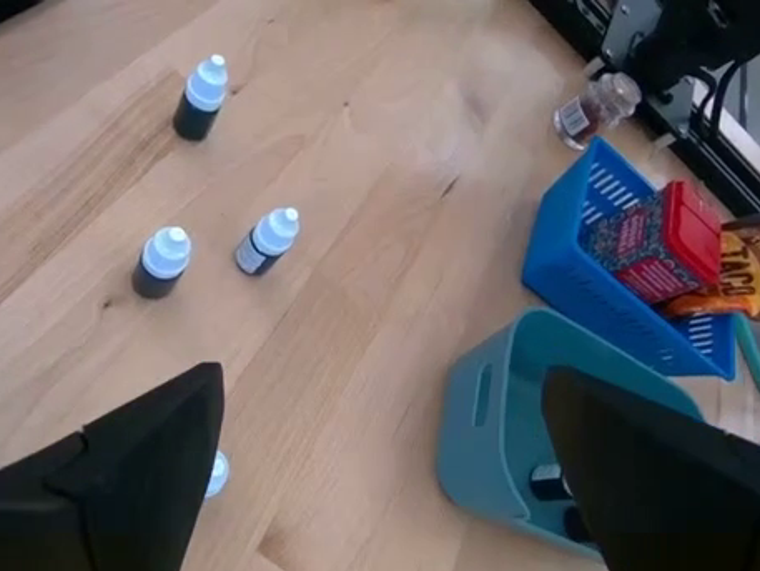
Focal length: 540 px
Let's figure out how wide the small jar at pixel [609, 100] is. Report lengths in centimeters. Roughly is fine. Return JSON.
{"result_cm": 4}
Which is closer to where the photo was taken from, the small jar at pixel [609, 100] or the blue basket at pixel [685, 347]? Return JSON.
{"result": "blue basket"}
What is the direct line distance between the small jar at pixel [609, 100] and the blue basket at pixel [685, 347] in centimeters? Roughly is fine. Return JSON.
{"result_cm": 21}
